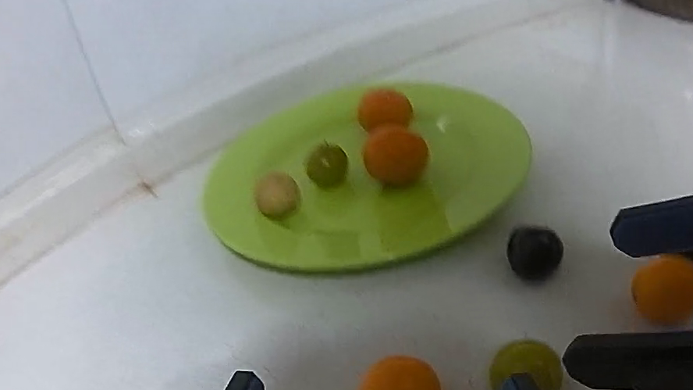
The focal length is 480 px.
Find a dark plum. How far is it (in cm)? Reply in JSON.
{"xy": [534, 254], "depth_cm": 21.9}
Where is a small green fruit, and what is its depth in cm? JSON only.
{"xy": [327, 165], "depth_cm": 30.1}
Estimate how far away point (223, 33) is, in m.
0.362
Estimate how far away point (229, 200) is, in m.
0.300
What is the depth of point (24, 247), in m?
0.318
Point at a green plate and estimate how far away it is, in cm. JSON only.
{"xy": [463, 212], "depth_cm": 25.5}
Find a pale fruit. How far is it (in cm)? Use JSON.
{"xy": [277, 196], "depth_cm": 28.4}
